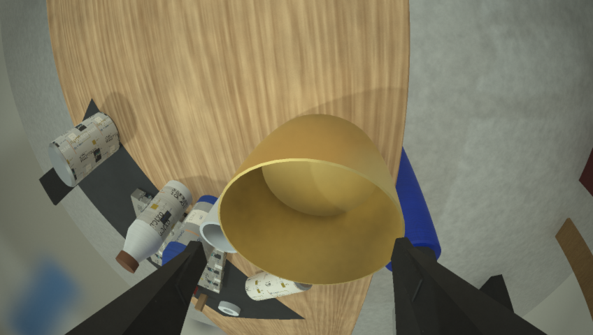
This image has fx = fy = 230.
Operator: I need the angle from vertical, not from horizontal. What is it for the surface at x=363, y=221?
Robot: 7°
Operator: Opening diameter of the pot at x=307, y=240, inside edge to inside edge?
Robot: 14.8 cm
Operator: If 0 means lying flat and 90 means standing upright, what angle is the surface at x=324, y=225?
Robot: 81°
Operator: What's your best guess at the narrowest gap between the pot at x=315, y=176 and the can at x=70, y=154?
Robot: 23.3 cm
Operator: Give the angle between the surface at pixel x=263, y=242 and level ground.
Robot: 88°
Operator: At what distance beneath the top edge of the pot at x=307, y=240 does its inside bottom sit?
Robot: 9.4 cm
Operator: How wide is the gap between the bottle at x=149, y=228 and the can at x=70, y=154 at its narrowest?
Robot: 10.6 cm
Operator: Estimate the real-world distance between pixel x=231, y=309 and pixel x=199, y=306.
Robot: 9.4 cm
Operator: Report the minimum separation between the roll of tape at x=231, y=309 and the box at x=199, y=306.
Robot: 3.9 cm
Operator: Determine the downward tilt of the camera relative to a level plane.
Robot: 55°
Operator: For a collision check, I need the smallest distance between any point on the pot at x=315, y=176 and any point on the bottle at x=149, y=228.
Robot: 12.4 cm
